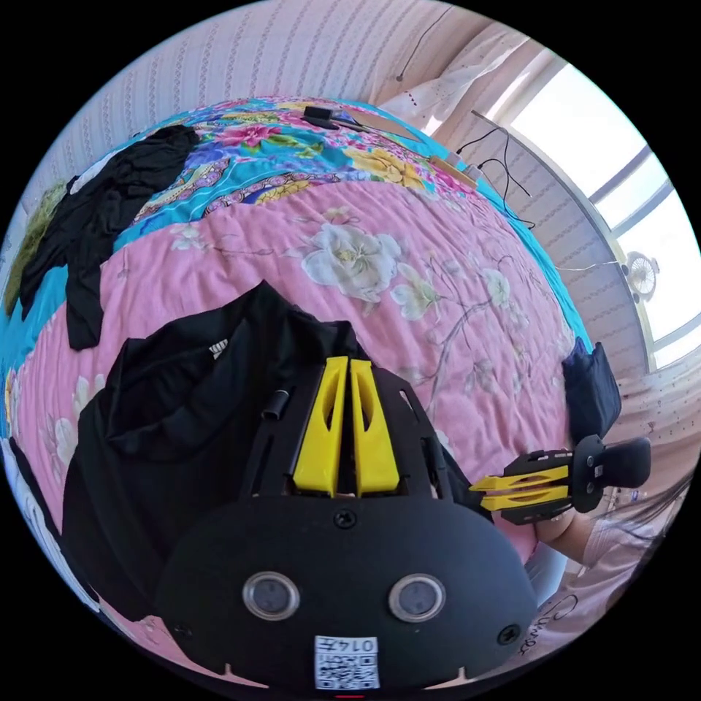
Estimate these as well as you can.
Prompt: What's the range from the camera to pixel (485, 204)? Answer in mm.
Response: 480

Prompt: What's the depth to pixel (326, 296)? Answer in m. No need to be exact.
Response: 0.20

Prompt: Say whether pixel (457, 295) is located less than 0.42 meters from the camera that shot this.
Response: Yes

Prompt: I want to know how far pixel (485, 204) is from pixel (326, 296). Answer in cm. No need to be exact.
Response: 71

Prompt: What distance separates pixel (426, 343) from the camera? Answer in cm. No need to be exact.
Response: 22

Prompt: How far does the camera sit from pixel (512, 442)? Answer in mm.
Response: 236

